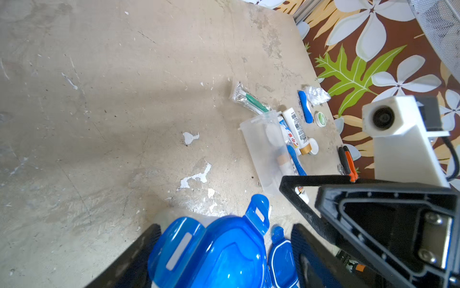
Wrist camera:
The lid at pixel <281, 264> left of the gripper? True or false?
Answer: false
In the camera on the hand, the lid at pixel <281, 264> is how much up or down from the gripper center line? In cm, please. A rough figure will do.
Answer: down: 26
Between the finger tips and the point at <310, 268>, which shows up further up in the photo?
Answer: the finger tips
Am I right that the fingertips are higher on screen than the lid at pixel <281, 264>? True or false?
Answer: true
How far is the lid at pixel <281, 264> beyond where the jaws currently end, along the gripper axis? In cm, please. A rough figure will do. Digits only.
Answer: 12
